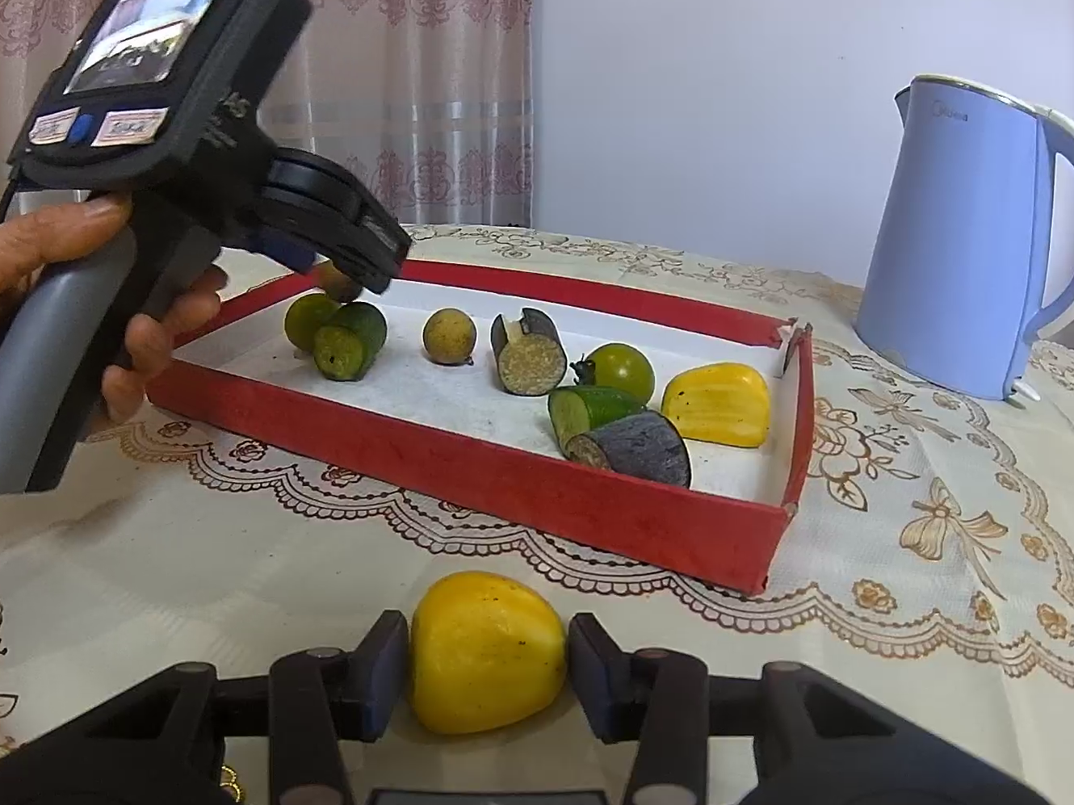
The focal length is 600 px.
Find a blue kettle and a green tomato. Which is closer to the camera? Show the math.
Blue kettle: pixel (975, 253), depth ≈ 29.2 cm
Green tomato: pixel (624, 370), depth ≈ 25.6 cm
Comparison: 25.6 < 29.2
Closer to the camera: green tomato
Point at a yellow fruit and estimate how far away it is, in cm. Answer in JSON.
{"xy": [721, 402], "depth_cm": 24.3}
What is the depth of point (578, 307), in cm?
35.1
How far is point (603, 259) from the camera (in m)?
0.524
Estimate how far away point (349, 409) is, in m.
0.216
